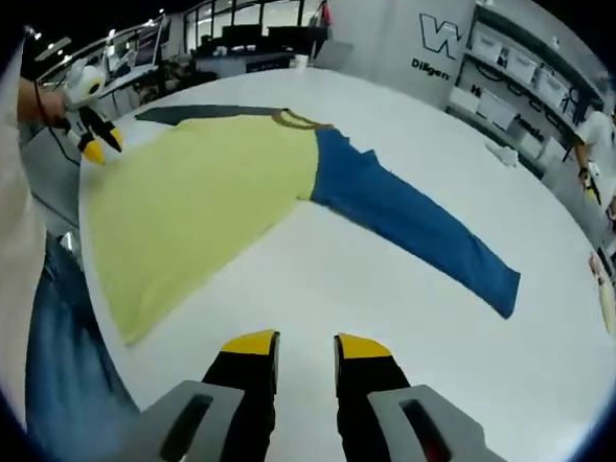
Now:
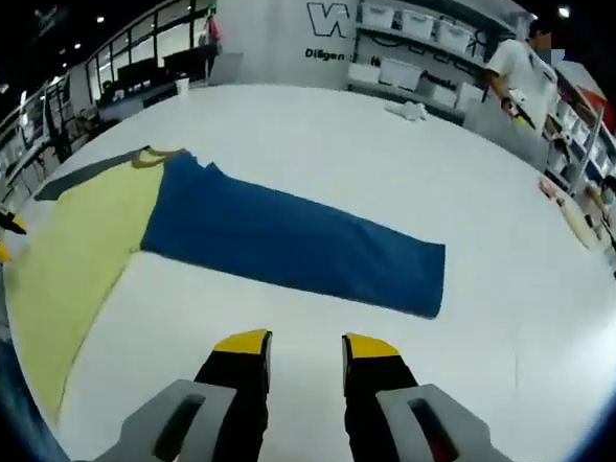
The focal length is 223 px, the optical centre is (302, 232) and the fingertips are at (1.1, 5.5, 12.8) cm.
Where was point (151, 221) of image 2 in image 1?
[318, 178]
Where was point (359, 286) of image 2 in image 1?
[470, 279]
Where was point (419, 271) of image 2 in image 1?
[503, 284]
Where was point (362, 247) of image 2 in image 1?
[473, 253]
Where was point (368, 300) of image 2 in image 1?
[474, 290]
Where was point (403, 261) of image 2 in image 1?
[494, 273]
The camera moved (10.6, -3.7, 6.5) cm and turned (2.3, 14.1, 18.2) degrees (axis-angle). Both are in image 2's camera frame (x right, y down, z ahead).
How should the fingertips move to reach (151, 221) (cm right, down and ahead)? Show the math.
Match in image 1: (318, 178)
Lens distortion: too large to triangulate
Depth: about 21.4 cm
Right of the camera: about -17.5 cm
Down from the camera: about -1.3 cm
From the fingertips = (right, down, depth) - fingertips = (-17.5, -1.3, 21.4) - (1.1, 5.5, 12.8) = (-18.6, -6.8, 8.6) cm
Between the fingers? no
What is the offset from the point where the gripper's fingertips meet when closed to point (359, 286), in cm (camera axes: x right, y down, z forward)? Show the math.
Match in image 1: (470, 279)
Lens distortion: too large to triangulate
Depth: about 17.7 cm
Right of the camera: about 4.7 cm
Down from the camera: about 4.6 cm
From the fingertips = (right, down, depth) - fingertips = (4.7, 4.6, 17.7) - (1.1, 5.5, 12.8) = (3.6, -0.9, 4.9) cm
Between the fingers? no
